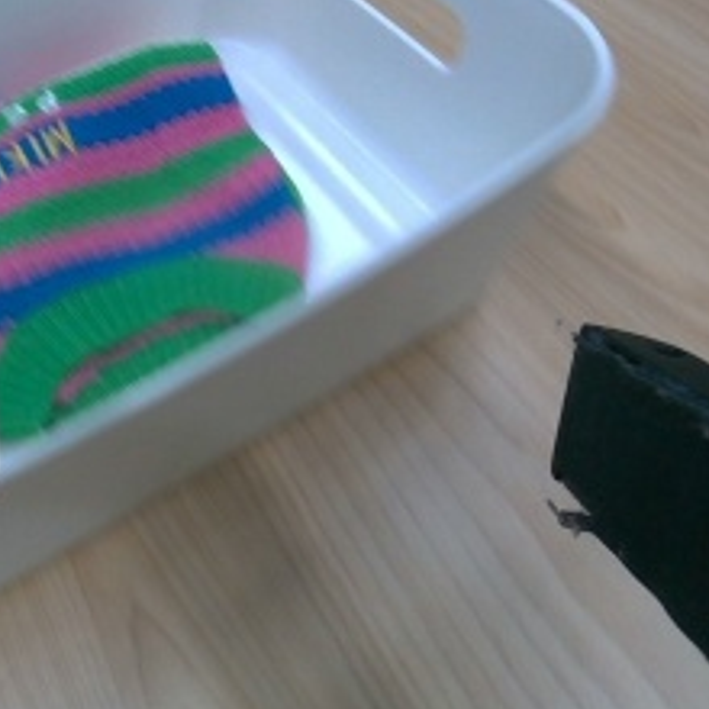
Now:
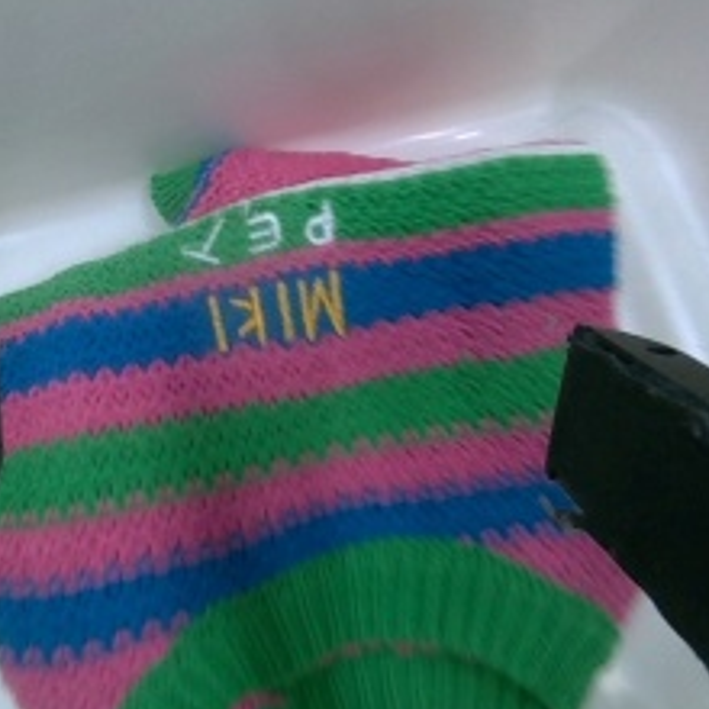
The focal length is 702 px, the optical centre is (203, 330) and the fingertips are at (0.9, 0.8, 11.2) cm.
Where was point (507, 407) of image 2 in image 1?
[197, 180]
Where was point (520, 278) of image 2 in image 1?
[175, 105]
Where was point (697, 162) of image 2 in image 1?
[283, 53]
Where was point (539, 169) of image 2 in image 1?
[172, 49]
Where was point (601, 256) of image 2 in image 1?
[221, 85]
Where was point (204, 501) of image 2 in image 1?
[14, 258]
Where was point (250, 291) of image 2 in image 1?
[14, 146]
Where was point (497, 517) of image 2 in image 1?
[209, 239]
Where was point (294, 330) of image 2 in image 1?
[46, 157]
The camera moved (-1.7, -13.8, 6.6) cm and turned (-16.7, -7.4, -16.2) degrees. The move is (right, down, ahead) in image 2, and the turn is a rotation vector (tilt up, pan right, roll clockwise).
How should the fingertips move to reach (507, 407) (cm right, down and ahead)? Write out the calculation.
Match in image 1: (197, 180)
Lens distortion: small
Corrected for the turn = (197, 180) rotated by (16.7, 7.4, 16.2) degrees = (371, -37)
Shift in y = -37 - 407 = -444 px
Pixels from centre = -37 - 330 = -367 px
Depth = (focal length * move down - pixels from centre * move ahead) / shift = (702 * (-13.8) - (-367) * 6.6) / (-444) = (-9687.6 - (-2422.2)) / (-444) = -7265.4 / (-444) = 16.4 cm
Right of the camera = (x - centre x) * depth / focal length = (507 - 203) * 16.4 / 702 = 7.1 cm
Down from the camera = (y - centre y) * depth / focal length = (407 - 330) * 16.4 / 702 = 1.8 cm
From the fingertips = (right, down, depth) - fingertips = (7.1, 1.8, 16.4) - (0.9, 0.8, 11.2) = (6.2, 1.0, 5.2) cm
Is that point where the fingertips would close? no
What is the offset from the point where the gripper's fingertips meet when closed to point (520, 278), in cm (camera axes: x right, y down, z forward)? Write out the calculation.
Match in image 1: (175, 105)
Lens distortion: small
Corrected for the turn = (175, 105) rotated by (16.7, 7.4, 16.2) degrees = (375, -138)
Shift in y = -138 - 278 = -416 px
Pixels from centre = -138 - 330 = -468 px
Depth = (focal length * move down - pixels from centre * move ahead) / shift = (702 * (-13.8) - (-468) * 6.6) / (-416) = (-9687.6 - (-3088.8)) / (-416) = -6598.8 / (-416) = 15.9 cm
Right of the camera = (x - centre x) * depth / focal length = (520 - 203) * 15.9 / 702 = 7.2 cm
Down from the camera = (y - centre y) * depth / focal length = (278 - 330) * 15.9 / 702 = -1.2 cm
From the fingertips = (right, down, depth) - fingertips = (7.2, -1.2, 15.9) - (0.9, 0.8, 11.2) = (6.3, -2.0, 4.7) cm
Is that point where the fingertips would close? no
